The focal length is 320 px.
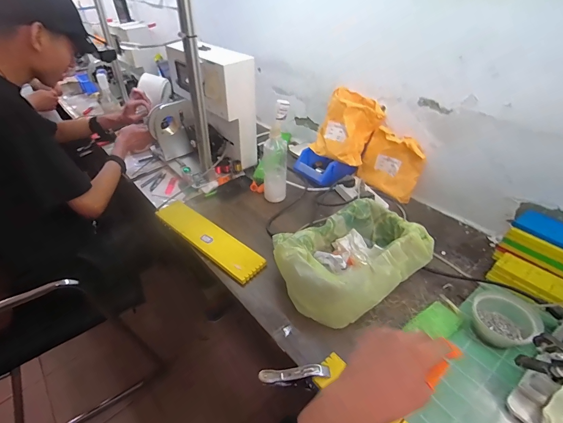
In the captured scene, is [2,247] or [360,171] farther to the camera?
[360,171]

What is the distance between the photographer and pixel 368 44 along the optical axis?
972 mm

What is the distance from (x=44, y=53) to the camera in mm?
696

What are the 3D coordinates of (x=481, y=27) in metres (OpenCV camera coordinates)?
(0.399, -0.372, 0.684)

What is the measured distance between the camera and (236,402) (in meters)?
1.194

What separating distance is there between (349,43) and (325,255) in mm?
727

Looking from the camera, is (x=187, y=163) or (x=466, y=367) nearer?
(x=466, y=367)

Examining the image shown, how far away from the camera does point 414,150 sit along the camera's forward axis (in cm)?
83.4

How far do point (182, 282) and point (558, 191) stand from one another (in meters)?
1.140

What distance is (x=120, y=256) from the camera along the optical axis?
0.967 m

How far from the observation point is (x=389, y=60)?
3.030ft

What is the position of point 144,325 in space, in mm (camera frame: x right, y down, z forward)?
(-518, 428, 1137)

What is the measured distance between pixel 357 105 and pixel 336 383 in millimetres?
733

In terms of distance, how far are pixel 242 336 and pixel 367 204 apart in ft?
2.712

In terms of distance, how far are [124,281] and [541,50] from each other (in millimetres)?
1150

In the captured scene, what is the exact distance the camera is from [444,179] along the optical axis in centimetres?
84.3

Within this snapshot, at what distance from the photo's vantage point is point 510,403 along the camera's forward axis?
50.6 centimetres

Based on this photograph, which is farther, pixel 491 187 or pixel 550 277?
pixel 491 187

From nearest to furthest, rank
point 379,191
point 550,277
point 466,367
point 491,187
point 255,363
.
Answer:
point 466,367
point 550,277
point 491,187
point 379,191
point 255,363

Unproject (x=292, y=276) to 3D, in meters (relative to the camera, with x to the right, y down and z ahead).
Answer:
(0.019, 0.122, 0.605)

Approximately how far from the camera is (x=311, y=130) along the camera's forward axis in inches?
44.40

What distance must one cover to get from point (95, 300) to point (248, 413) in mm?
747

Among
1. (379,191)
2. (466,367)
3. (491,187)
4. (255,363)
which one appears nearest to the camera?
(466,367)
